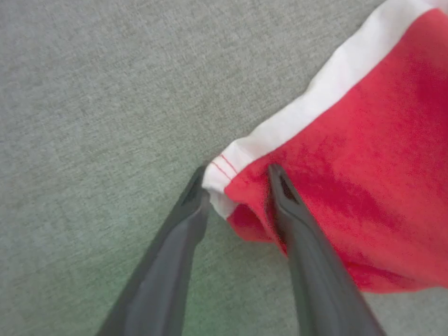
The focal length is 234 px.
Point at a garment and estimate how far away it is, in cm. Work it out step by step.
Location: (380, 159)
Endpoints: (370, 14), (370, 291)
Apparent size = 291 − 14 = 277 px
Real size ≈ 12.2 cm
Distance = focal length × real size / apparent size = 234 × 12.2 / 277 = 10.3 cm
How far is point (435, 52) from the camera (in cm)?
10.0
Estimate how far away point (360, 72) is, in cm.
10.7
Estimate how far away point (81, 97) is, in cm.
9.6
